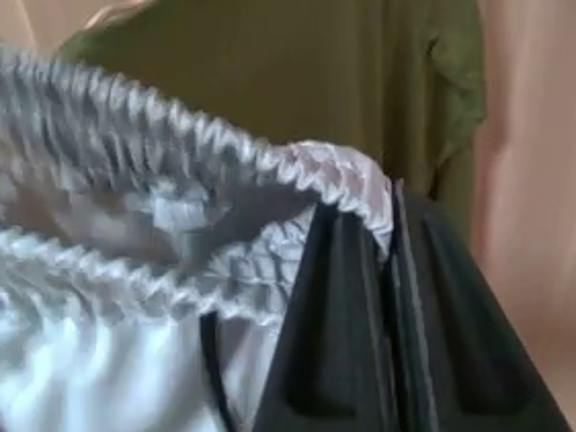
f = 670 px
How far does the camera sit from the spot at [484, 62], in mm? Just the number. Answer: 631
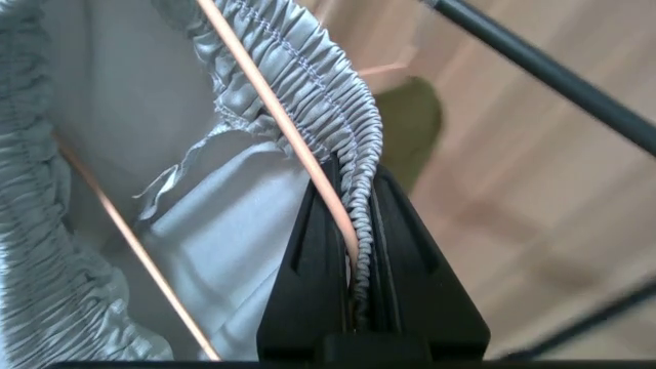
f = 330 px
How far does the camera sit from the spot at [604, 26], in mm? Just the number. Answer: 450
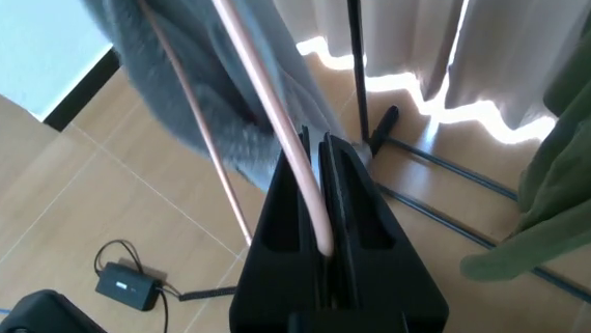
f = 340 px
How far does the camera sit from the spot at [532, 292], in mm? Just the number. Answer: 824
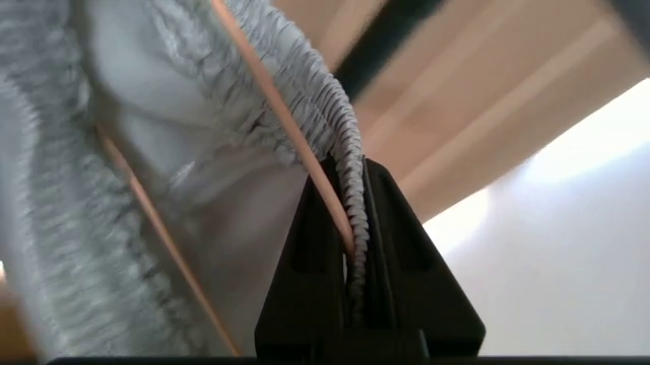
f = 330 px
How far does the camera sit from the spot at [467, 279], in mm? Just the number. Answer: 865
